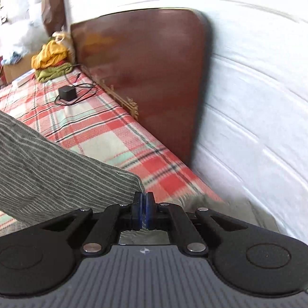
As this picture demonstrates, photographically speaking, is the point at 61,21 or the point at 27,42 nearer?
the point at 61,21

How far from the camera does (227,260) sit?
49mm

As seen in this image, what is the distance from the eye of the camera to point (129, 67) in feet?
1.132

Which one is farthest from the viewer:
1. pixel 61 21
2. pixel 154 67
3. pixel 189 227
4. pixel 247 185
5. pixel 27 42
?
pixel 27 42

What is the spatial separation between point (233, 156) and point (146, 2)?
0.965 feet

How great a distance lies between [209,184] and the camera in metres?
0.298

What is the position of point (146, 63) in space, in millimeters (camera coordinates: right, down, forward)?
(-11, -161, 291)

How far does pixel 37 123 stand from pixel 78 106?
0.129 metres

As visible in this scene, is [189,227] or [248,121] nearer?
[189,227]

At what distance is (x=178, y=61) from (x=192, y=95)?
53 millimetres

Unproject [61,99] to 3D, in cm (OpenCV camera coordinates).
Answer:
(-30.5, -18.3, 52.0)

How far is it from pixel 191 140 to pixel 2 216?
1.191 feet

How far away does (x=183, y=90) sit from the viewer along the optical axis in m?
0.244

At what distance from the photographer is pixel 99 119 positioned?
417 mm

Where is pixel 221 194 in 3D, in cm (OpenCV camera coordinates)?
(11.3, 6.8, 27.8)

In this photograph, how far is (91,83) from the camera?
596mm

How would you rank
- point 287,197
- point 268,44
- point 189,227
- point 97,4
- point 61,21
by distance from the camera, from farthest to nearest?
point 61,21 → point 97,4 → point 287,197 → point 268,44 → point 189,227

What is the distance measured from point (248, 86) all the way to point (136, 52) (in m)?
0.227

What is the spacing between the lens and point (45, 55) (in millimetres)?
626

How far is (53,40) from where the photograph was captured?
632mm

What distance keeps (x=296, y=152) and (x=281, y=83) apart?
0.074 meters

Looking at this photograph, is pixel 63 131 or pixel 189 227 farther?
pixel 63 131

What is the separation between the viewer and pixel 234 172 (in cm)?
24.3
